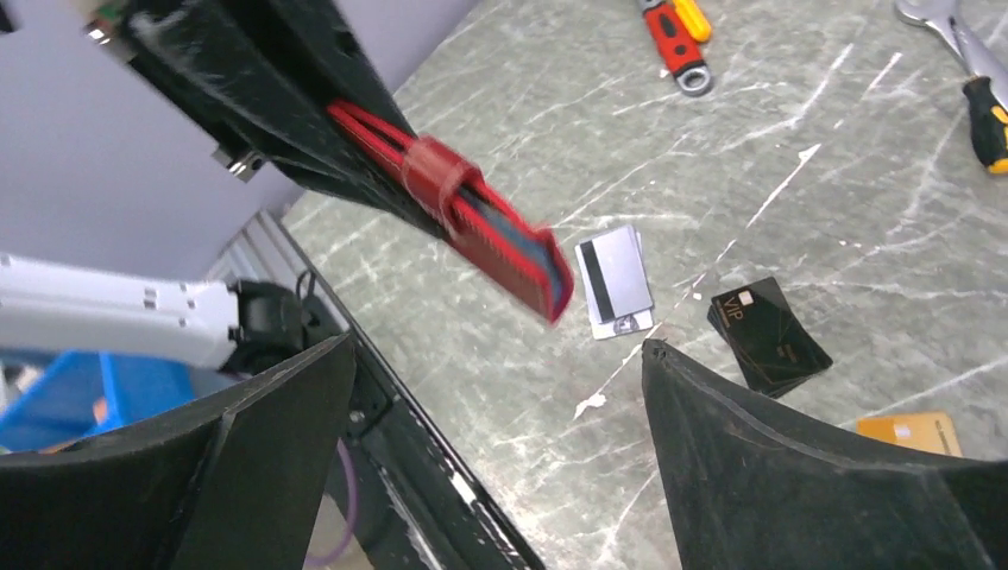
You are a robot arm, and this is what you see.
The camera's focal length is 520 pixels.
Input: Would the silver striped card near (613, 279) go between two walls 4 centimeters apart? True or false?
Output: false
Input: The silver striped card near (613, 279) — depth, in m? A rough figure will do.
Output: 0.48 meters
